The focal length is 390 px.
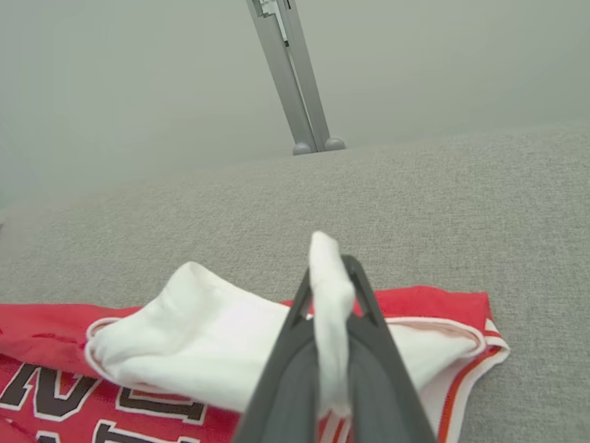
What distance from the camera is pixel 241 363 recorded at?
134 millimetres

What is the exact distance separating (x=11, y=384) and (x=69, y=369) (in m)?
0.070

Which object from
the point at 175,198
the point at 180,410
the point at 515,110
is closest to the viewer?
the point at 180,410

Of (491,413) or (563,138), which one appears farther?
(563,138)

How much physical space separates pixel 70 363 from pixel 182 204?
201 mm

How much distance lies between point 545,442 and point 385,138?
24.97 inches

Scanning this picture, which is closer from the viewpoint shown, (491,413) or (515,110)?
(491,413)

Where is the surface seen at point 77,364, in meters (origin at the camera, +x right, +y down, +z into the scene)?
(-0.121, 0.080, 0.218)

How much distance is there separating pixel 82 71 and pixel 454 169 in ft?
2.586

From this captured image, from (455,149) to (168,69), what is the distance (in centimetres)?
60.2

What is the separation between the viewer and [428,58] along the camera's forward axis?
61.4 cm

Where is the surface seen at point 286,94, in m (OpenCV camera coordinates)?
(-0.014, -0.233, 0.725)

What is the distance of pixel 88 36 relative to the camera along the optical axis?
2.477 feet

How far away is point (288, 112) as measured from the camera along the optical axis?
29.37 inches

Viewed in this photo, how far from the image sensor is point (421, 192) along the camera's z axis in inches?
11.47

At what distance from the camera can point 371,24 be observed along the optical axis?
0.611 meters

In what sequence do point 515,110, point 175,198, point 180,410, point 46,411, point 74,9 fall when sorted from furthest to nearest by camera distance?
point 74,9, point 515,110, point 175,198, point 46,411, point 180,410

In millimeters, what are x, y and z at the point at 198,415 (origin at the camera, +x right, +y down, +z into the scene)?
(-48, 97, 191)

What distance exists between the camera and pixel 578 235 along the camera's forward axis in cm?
21.0

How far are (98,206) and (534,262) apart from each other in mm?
443

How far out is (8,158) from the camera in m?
1.002

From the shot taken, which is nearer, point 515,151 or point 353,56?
point 515,151

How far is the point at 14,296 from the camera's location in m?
0.348
